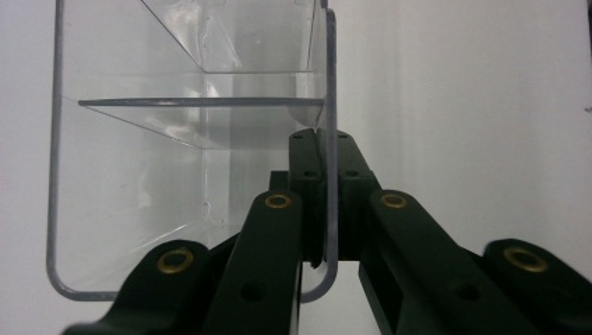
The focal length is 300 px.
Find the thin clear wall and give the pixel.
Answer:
(333,84)

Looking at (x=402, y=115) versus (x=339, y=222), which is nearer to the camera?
(x=339, y=222)

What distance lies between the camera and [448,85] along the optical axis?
186mm

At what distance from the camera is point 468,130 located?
0.602ft

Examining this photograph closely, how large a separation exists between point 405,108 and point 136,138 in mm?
150

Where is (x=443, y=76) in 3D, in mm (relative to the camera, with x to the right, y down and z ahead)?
(91, -57, 187)

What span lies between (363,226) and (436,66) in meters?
0.151

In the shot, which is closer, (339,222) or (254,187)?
(339,222)

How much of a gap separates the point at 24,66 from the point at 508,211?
0.324 meters

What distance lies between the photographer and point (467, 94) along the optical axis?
0.185 meters

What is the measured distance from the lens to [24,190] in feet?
0.645

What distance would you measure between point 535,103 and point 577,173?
48mm

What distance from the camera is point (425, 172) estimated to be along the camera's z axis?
0.184 metres

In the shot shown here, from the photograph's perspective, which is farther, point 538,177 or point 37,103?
point 37,103

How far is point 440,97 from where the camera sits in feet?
0.610

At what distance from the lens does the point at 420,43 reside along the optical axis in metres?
0.189

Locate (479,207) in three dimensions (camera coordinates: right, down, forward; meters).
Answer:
(0.110, 0.024, 0.180)

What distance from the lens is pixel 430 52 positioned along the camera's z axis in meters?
0.188
